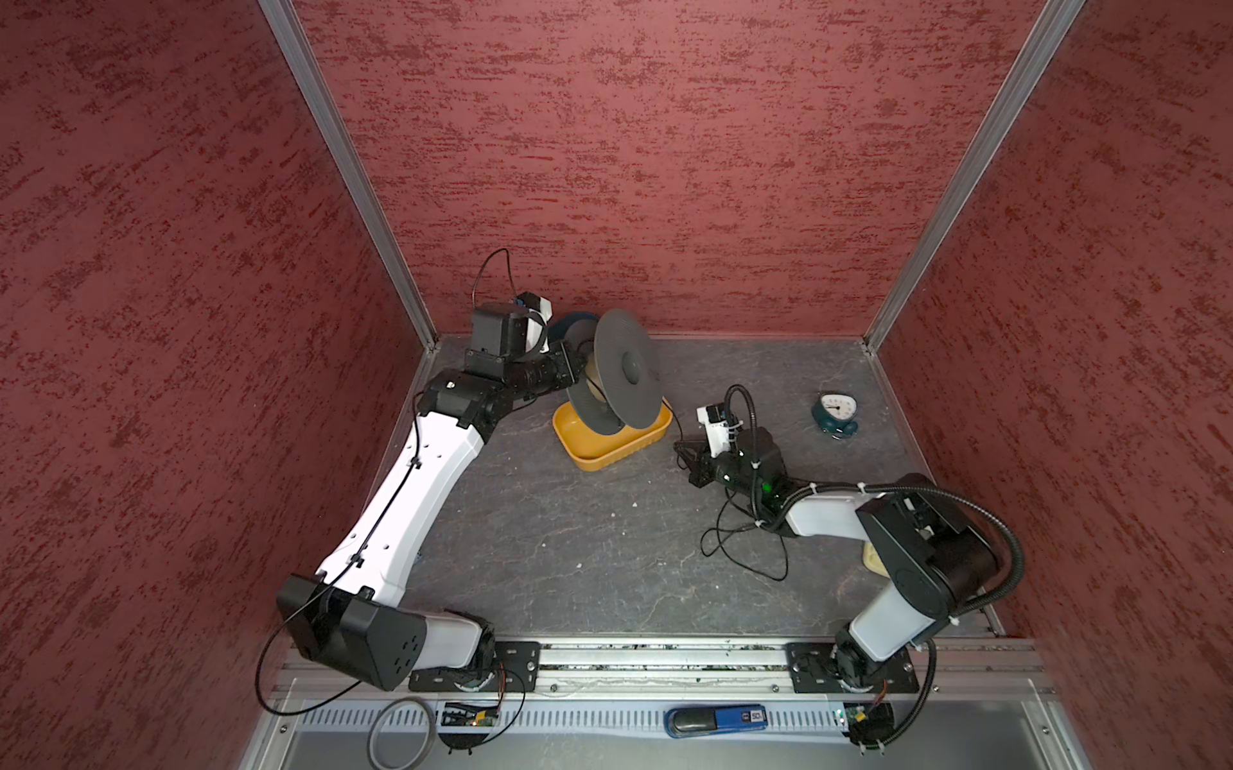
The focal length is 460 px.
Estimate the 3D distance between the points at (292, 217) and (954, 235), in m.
1.256
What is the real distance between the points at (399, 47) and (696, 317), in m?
0.810
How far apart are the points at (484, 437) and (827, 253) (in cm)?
89.0
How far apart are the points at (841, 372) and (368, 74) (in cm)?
116.5
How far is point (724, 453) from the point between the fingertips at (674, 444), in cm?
11.4
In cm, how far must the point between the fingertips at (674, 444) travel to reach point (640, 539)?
19.5
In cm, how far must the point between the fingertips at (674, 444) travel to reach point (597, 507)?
20.6
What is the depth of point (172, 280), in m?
0.570
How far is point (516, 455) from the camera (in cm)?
102.0
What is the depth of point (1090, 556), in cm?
68.1
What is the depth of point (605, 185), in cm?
93.7
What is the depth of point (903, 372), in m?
1.161
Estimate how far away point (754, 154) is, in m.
0.886
